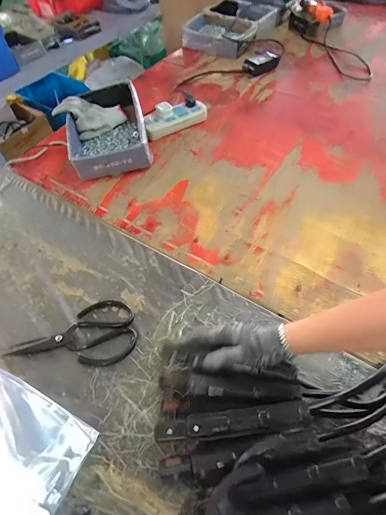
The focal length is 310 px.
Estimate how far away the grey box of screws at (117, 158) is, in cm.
81.5
